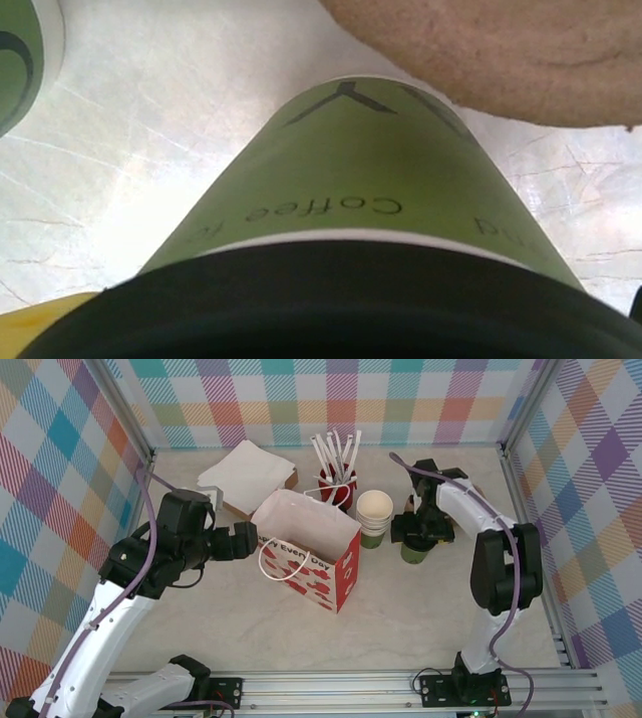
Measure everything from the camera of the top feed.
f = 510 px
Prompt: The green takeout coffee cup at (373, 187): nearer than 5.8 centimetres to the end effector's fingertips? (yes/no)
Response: yes

